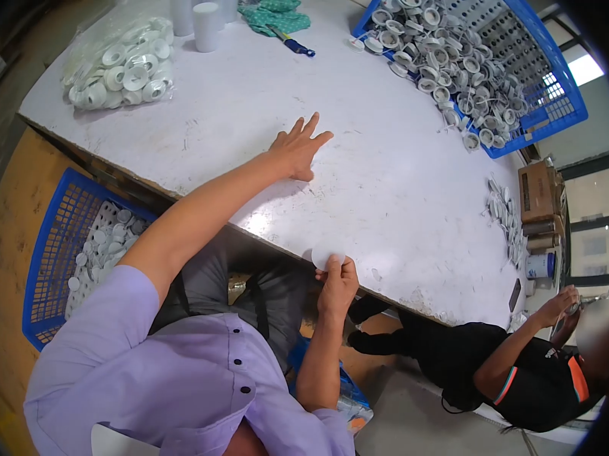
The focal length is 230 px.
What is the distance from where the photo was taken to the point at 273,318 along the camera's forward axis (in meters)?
0.526

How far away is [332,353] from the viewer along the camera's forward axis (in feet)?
1.209

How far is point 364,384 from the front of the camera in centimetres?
135.9

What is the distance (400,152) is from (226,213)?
19.89 inches

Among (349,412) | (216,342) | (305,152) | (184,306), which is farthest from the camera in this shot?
(349,412)

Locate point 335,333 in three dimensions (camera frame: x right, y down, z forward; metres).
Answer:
(0.057, 0.182, 0.374)

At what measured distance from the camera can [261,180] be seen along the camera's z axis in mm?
330

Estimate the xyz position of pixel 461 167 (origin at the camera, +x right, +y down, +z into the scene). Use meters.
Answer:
(0.575, -0.224, 0.694)

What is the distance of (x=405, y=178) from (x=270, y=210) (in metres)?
0.375

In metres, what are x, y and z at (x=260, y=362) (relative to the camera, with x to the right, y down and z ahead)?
(-0.070, 0.220, 0.332)

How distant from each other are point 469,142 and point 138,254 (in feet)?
3.479

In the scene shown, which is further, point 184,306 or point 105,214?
point 105,214

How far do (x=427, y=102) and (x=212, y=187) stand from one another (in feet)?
2.672

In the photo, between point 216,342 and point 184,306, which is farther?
point 184,306

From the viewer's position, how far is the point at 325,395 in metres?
0.348

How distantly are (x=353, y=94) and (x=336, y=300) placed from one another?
53.9 cm

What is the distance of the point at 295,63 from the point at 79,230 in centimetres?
123.6

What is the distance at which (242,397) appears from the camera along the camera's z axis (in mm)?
203

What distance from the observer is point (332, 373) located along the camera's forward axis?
1.195 ft

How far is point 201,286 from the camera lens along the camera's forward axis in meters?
0.496

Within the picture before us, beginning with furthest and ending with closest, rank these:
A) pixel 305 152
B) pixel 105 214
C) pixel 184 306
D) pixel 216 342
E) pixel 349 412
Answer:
pixel 105 214 → pixel 349 412 → pixel 184 306 → pixel 305 152 → pixel 216 342

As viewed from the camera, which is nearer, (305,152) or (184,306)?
(305,152)

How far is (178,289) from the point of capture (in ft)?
1.476
